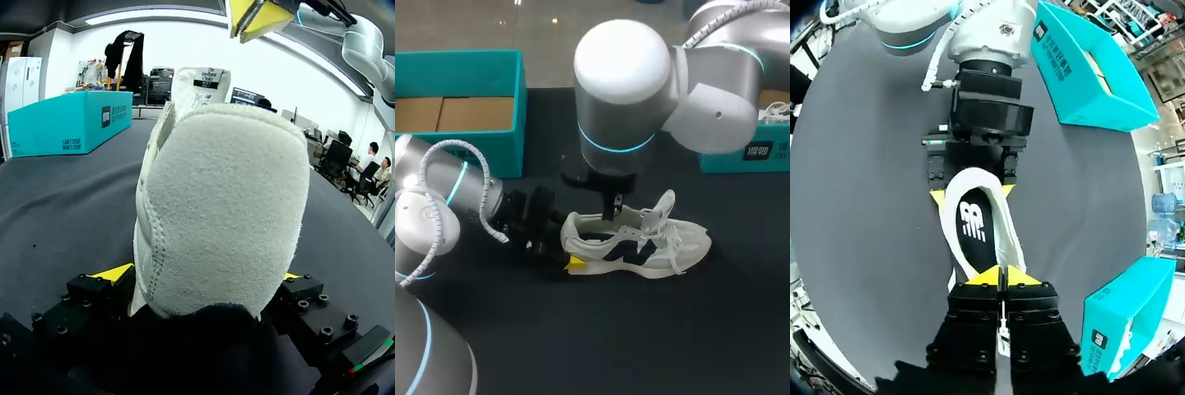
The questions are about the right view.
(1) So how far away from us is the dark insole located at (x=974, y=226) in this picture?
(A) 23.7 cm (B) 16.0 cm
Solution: (A)
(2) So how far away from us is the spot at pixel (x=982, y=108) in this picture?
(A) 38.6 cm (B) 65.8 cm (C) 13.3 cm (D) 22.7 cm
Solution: (C)
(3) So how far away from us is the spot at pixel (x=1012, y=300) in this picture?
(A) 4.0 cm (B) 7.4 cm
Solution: (B)
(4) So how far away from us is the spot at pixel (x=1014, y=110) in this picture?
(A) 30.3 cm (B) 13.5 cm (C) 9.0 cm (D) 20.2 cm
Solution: (B)
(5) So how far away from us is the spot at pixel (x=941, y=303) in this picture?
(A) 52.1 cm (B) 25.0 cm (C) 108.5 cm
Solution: (B)
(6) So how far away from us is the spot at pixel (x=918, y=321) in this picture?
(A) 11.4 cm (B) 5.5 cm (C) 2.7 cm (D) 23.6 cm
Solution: (D)
